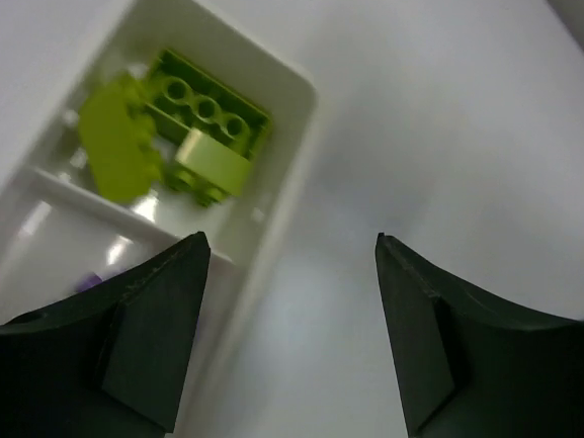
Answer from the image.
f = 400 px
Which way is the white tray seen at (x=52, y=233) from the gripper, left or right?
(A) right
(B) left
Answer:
B
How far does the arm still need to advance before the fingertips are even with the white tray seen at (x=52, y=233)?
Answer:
0.017 metres
